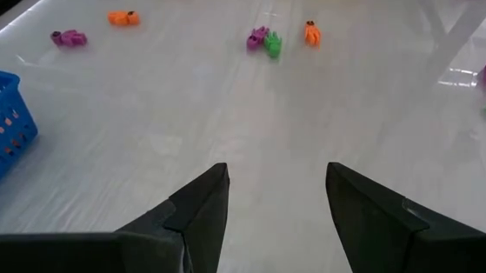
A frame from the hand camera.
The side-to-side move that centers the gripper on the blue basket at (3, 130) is 18.0 cm left.
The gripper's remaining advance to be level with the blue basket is 8.1 cm.
